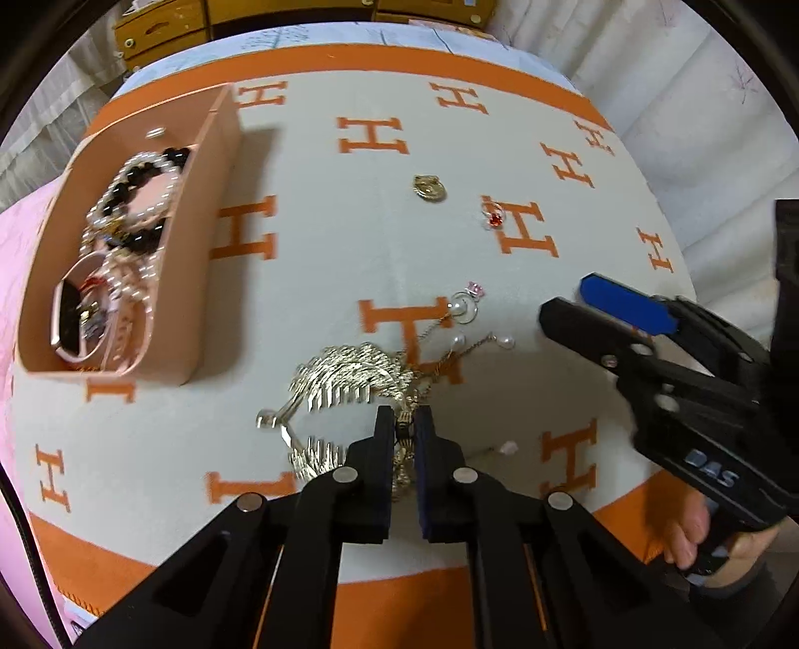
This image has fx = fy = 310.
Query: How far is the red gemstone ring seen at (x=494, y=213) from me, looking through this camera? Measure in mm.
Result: 173
